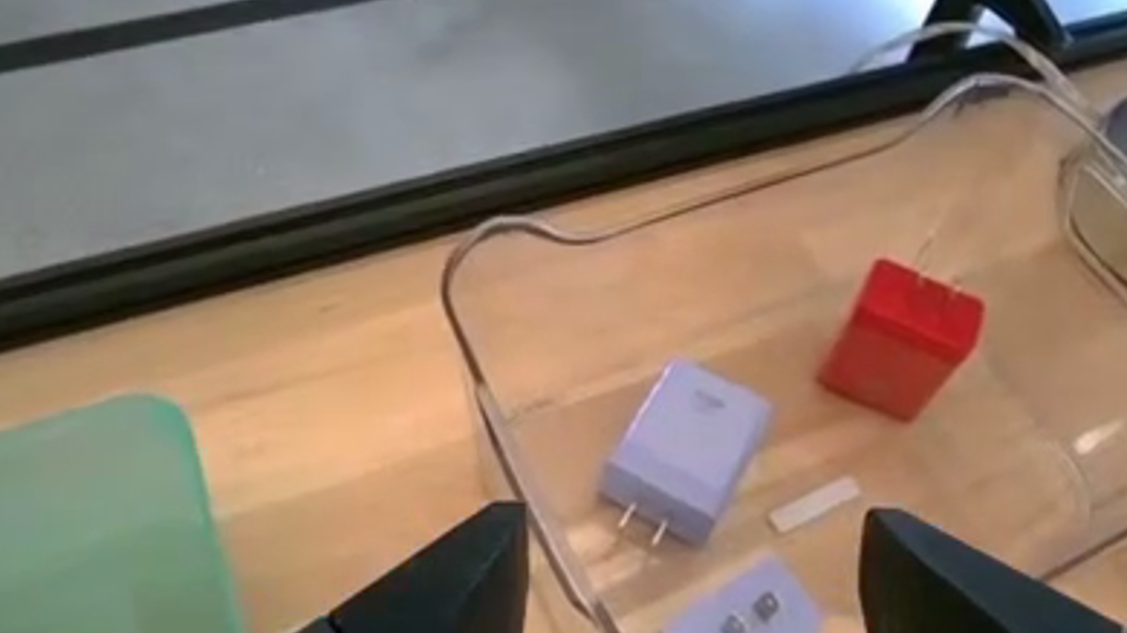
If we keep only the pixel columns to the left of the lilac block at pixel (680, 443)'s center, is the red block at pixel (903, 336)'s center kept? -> no
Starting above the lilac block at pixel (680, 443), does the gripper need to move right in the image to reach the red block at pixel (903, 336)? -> yes
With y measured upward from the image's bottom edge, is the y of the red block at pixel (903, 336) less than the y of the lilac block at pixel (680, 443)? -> no
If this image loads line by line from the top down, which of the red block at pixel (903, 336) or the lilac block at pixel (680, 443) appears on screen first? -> the red block
